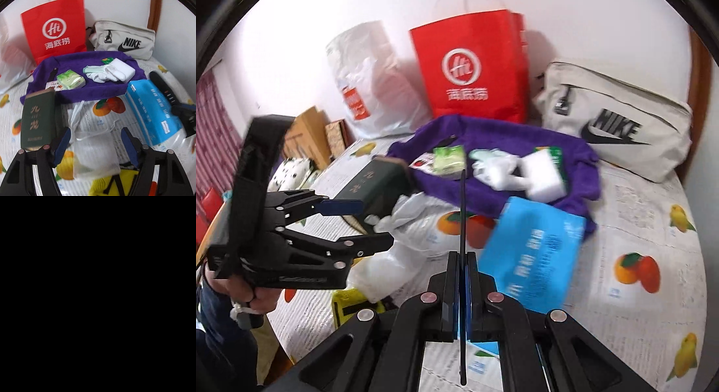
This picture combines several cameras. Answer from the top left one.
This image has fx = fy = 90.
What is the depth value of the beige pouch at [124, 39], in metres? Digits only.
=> 0.329
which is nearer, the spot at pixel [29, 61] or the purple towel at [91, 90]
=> purple towel at [91, 90]
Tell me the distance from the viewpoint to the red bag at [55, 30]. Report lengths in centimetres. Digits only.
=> 23.7
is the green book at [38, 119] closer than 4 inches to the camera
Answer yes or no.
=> no
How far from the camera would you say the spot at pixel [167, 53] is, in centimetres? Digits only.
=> 44.9
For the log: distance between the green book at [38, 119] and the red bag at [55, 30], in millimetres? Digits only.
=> 301
